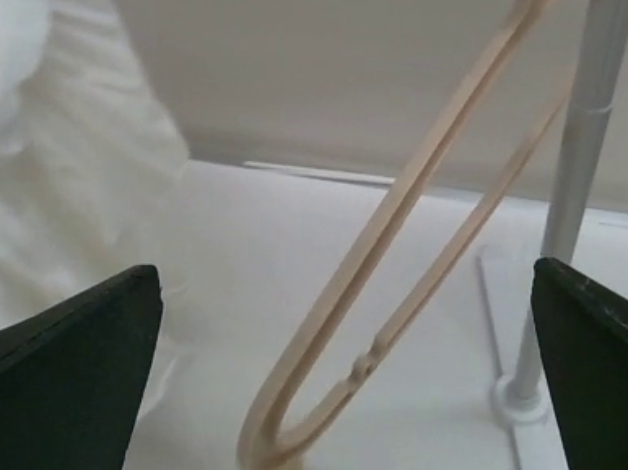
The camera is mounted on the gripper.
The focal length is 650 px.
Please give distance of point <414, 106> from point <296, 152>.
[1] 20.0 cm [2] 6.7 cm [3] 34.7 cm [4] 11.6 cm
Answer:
1
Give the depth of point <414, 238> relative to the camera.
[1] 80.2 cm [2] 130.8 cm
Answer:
1
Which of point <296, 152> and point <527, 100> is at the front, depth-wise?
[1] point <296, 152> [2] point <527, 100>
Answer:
2
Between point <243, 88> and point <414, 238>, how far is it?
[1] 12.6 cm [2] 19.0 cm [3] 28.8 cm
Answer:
3
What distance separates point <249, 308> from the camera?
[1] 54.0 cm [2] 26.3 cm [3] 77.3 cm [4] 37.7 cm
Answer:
3
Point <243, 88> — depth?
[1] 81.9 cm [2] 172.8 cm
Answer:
1
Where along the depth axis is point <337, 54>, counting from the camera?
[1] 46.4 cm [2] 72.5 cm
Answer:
2
